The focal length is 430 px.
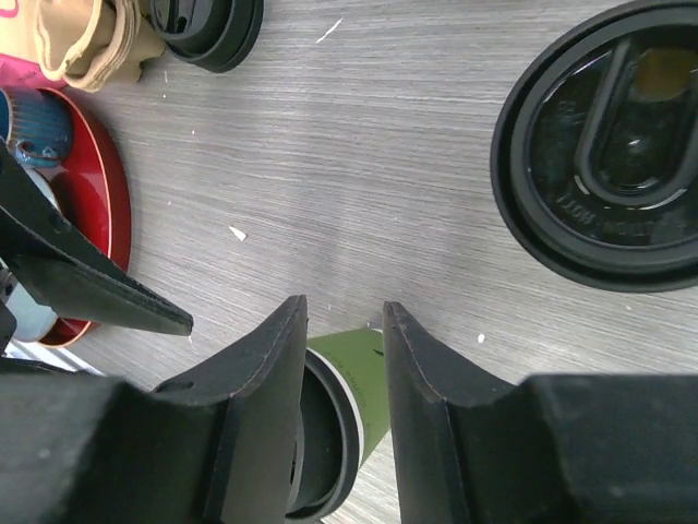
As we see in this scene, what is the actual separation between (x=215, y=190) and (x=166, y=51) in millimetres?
147

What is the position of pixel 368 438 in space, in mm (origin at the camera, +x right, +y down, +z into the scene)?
(8, 84, 202)

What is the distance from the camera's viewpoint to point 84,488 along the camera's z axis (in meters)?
0.033

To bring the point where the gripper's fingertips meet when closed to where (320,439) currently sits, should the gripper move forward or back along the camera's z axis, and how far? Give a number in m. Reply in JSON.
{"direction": "forward", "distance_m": 0.037}

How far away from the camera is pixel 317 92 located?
0.317m

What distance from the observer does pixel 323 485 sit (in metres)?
0.188

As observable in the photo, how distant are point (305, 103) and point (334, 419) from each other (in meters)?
0.233

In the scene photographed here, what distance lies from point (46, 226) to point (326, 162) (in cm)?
19.0

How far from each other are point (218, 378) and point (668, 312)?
0.763ft

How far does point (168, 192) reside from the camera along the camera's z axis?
0.412 meters

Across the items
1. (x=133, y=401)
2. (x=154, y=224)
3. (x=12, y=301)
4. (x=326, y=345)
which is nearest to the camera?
(x=133, y=401)

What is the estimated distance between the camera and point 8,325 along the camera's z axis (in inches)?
7.91

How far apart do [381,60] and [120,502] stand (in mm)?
300

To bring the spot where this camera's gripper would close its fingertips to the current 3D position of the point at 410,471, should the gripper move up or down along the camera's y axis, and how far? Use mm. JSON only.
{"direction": "down", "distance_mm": 22}

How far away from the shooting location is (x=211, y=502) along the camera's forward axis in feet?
0.198

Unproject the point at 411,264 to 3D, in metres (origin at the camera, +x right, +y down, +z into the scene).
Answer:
(0.041, 0.002, 0.288)

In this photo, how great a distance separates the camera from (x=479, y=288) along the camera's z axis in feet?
0.872

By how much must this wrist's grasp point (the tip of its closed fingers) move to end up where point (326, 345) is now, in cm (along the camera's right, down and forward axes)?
(-1.0, 2.8, 8.4)

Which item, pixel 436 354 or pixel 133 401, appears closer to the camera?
pixel 133 401

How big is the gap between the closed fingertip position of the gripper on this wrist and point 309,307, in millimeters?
188

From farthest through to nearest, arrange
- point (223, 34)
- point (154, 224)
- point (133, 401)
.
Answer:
point (154, 224) → point (223, 34) → point (133, 401)

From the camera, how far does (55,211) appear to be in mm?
177

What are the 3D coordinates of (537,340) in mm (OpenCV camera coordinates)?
(110, 46, 250)

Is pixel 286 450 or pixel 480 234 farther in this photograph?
pixel 480 234

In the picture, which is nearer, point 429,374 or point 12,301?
point 429,374

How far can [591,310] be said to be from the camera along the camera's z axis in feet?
0.769

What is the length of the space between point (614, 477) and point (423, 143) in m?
0.267
